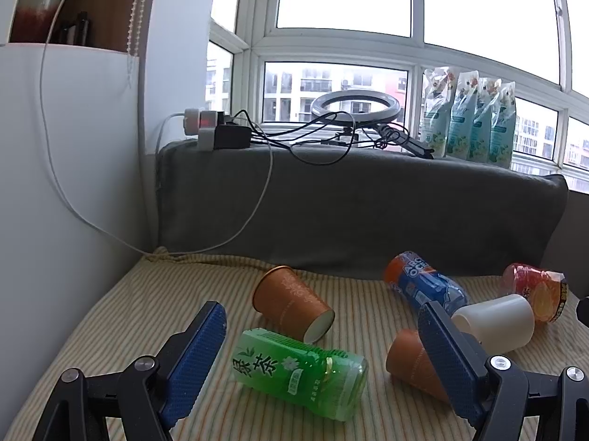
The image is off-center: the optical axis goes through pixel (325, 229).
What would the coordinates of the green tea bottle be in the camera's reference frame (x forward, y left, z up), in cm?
21.3, 1.4, -12.1
